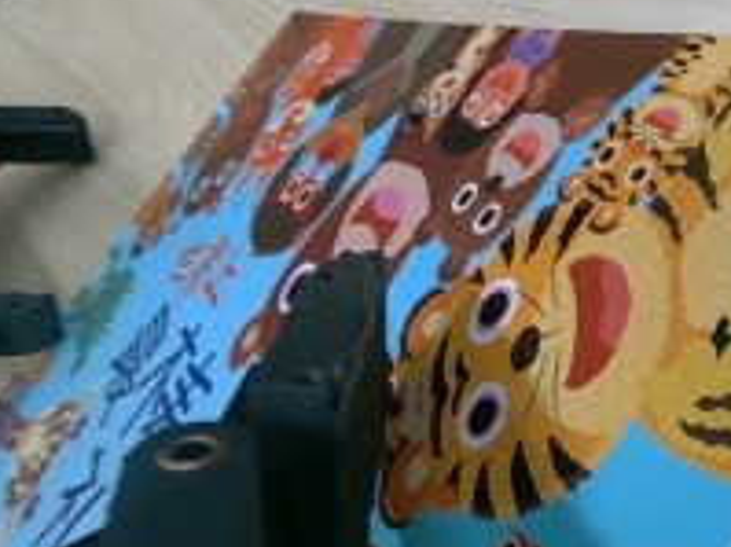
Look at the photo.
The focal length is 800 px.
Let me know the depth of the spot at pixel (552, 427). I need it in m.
0.084 metres
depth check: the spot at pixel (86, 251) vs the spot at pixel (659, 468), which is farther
the spot at pixel (86, 251)
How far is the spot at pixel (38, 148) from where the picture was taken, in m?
0.336 metres
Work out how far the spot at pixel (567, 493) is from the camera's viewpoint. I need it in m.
0.078 metres
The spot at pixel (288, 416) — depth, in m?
0.078 metres
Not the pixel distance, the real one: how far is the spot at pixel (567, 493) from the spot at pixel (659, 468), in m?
0.011 metres
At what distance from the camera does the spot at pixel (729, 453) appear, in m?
0.066 metres
